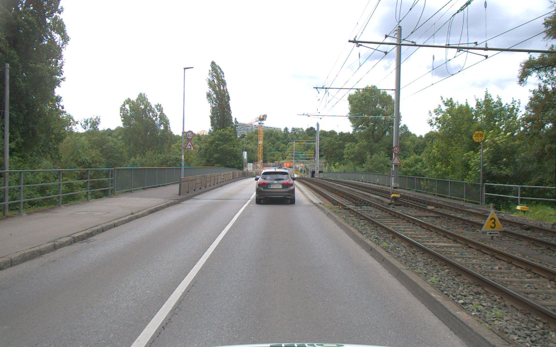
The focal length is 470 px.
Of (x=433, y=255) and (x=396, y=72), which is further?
(x=396, y=72)

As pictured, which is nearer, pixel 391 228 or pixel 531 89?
pixel 391 228

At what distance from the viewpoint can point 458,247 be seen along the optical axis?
10.6 meters

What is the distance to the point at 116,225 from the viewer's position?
1250cm

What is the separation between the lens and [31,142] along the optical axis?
19.0m

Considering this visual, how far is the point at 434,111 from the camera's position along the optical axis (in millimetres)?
29498

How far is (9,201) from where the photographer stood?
1279 cm

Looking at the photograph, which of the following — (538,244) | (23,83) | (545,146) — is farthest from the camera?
(545,146)

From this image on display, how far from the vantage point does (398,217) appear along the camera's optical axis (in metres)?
16.5

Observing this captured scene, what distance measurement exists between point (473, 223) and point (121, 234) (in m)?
10.2

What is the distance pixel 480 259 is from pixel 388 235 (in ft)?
9.25

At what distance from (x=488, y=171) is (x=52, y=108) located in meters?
19.8

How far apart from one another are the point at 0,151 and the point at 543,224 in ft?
57.0

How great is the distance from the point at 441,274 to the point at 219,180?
31734 millimetres

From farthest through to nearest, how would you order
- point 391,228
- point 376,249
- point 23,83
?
point 23,83
point 391,228
point 376,249

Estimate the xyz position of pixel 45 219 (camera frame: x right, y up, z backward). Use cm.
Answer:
(-635, -126, -1253)

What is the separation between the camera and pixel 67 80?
1936 cm

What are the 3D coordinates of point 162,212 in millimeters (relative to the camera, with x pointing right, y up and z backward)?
(-4271, -1412, -16657)

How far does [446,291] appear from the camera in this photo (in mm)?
5913

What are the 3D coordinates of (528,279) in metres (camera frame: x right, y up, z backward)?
(3.94, -1.66, -7.49)

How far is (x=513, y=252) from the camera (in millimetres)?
9746

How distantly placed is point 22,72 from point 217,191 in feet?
48.3

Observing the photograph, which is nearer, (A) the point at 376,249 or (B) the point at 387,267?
(B) the point at 387,267
